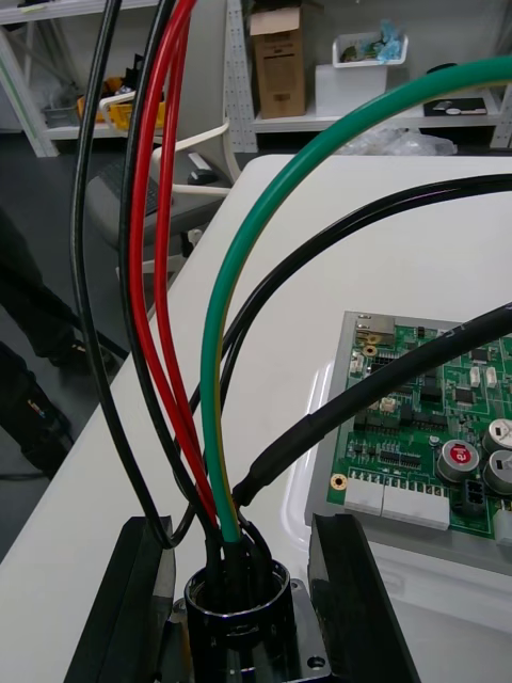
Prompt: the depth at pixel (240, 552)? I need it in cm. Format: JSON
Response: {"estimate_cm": 8.9}

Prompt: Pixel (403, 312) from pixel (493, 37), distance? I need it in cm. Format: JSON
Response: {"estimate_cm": 252.5}

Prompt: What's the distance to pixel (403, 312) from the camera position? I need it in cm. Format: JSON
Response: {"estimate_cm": 52.3}

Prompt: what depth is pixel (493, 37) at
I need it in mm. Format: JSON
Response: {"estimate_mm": 2186}

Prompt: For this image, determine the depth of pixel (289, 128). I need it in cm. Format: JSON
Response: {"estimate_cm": 247.3}

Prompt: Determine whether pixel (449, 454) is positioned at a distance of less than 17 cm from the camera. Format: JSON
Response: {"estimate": false}

